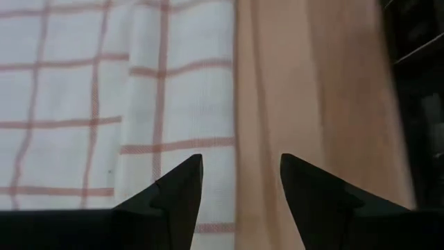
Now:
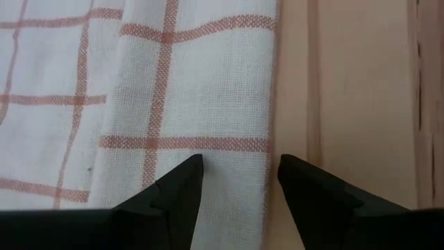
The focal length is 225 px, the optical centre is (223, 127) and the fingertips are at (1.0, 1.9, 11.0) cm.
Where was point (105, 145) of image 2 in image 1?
[125, 152]
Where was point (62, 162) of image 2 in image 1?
[85, 169]
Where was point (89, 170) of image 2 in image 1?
[109, 172]
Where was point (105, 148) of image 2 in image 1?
[125, 154]
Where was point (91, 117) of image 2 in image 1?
[106, 133]
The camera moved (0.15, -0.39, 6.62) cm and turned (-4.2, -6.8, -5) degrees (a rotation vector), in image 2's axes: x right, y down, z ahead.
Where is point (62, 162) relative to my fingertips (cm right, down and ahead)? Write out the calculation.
Same point in image 1: (85, 169)
Lens distortion: small
With the camera's turn undone = (85, 169) rotated by (4.2, 6.8, 5) degrees = (118, 140)
Parallax in x = 118 - 62 = 56 px
Pixels from centre = 118 - 223 = -105 px
Depth = (focal length * move right - pixels from centre * move ahead) / parallax = (225 * 0.15 - (-105) * 6.62) / 56 = (33.75 - (-695.1)) / 56 = 728.85 / 56 = 13.0 cm
Right of the camera: about -9.5 cm
Down from the camera: about 2.1 cm
From the fingertips = (right, down, depth) - fingertips = (-9.5, 2.1, 13.0) - (1.0, 1.9, 11.0) = (-10.5, 0.2, 2.0) cm
Is that point where the fingertips would close? no
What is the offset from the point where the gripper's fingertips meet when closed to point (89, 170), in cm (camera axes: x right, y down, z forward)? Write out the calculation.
Same point in image 1: (109, 172)
Lens distortion: small
With the camera's turn undone = (109, 172) rotated by (4.2, 6.8, 5) degrees = (139, 145)
Parallax in x = 139 - 89 = 50 px
Pixels from centre = 139 - 223 = -84 px
Depth = (focal length * move right - pixels from centre * move ahead) / parallax = (225 * 0.15 - (-84) * 6.62) / 50 = (33.75 - (-556.08)) / 50 = 589.83 / 50 = 11.8 cm
Right of the camera = (x - centre x) * depth / focal length = (89 - 223) * 11.8 / 225 = -7.0 cm
Down from the camera = (y - centre y) * depth / focal length = (170 - 127) * 11.8 / 225 = 2.3 cm
From the fingertips = (right, down, depth) - fingertips = (-7.0, 2.3, 11.8) - (1.0, 1.9, 11.0) = (-8.0, 0.4, 0.8) cm
Is that point where the fingertips would close? no
